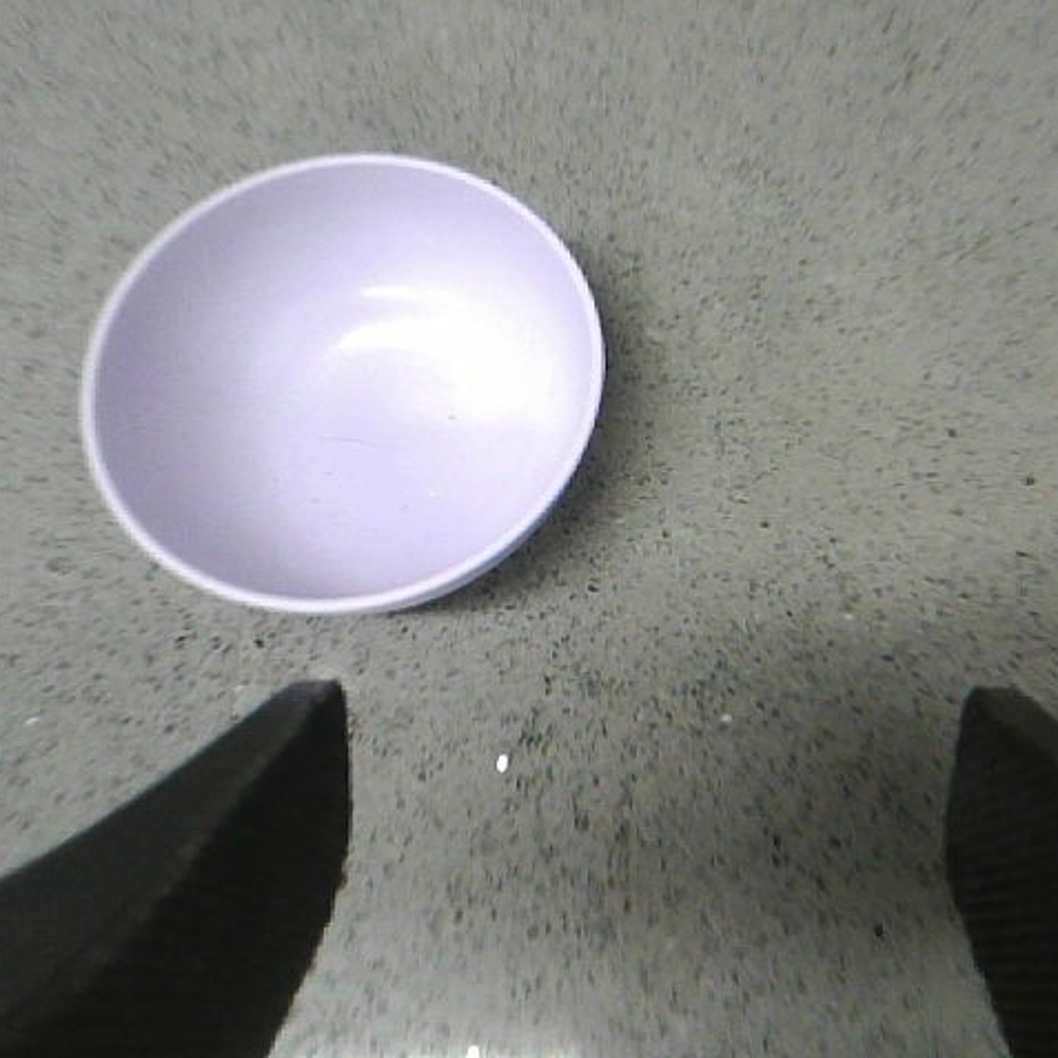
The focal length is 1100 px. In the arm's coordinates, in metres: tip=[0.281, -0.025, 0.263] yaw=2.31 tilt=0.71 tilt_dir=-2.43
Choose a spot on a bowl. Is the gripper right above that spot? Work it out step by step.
Bowl: pixel (342, 369)
Spot straight below the gripper: (623, 835)
Offset right in the picture ≈ -0.090 m
Offset up in the picture ≈ 0.136 m
Picture right, in the arm's axes = (cos(yaw), sin(yaw)) = (cos(2.31), sin(2.31)) = (-0.674, 0.739)
Picture up, in the arm's axes = (-sin(yaw), cos(yaw)) = (-0.739, -0.674)
Move = offset right × picture right + offset up × picture up = -0.090 × (-0.674, 0.739) + 0.136 × (-0.739, -0.674) = (-0.040, -0.158) m
Target = tip + move = (0.281, -0.025) + (-0.040, -0.158) = (0.241, -0.183) m
Length of the move = √((-0.040)² + (-0.158)²) = 0.163 m
Lined up (within 0.02 m)? 0.163 ≥ 0.02, so no
